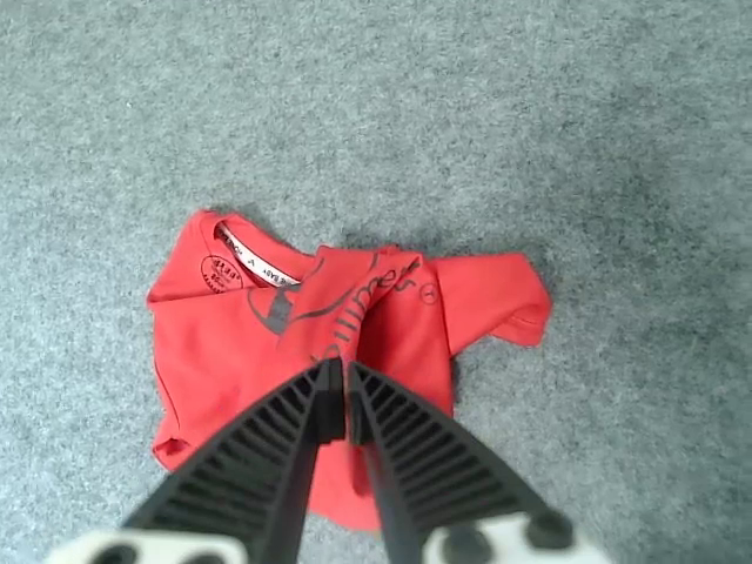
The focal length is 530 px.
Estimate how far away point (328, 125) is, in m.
0.344
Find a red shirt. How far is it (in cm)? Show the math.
Location: (249, 310)
Endpoints: (155, 341), (543, 328)
Span in the image = √((543 − 155)² + (341 − 328)²) = 388 px
True span ≈ 23.4 cm
Distance from the camera = focal length × true span ÷ span in the image = 530 × 23.4 ÷ 388 = 32.0 cm
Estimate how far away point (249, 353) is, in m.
0.317
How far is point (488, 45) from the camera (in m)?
0.322
